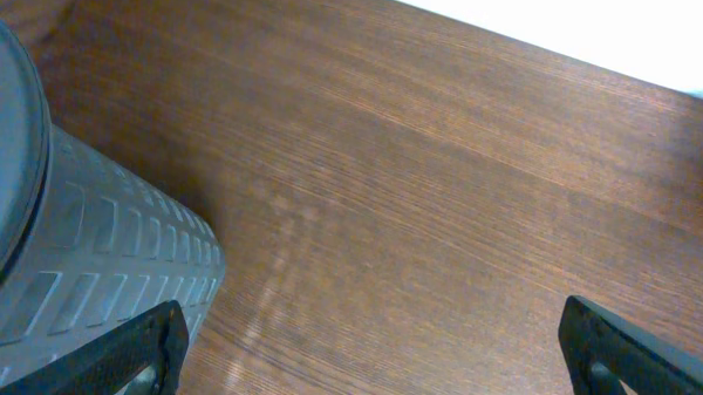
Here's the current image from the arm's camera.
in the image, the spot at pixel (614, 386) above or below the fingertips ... below
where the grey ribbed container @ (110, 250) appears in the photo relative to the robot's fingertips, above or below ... above
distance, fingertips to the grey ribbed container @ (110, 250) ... 157 millimeters
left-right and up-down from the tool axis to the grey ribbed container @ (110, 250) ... left by 129 millimeters / down by 37 millimeters
